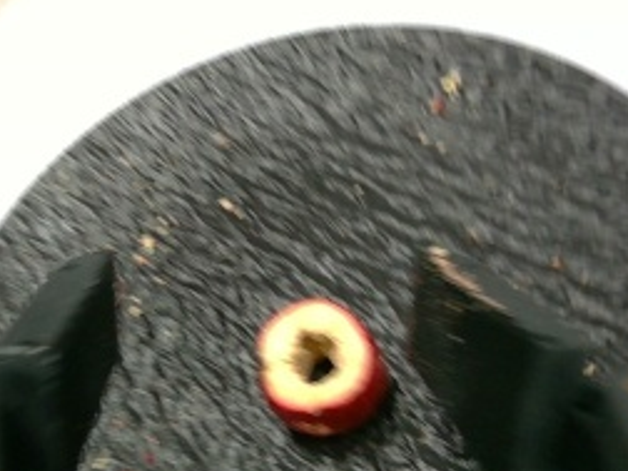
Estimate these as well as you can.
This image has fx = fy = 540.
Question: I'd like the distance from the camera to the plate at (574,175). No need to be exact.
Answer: Maybe 0.14 m.

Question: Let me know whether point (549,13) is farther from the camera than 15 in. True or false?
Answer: false

